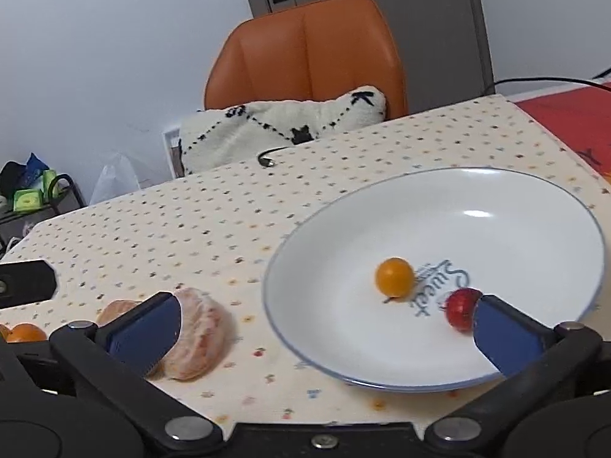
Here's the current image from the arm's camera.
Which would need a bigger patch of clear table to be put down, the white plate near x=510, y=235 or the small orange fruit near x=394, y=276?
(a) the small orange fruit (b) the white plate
b

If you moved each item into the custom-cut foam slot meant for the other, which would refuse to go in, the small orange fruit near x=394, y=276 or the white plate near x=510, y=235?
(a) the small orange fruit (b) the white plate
b

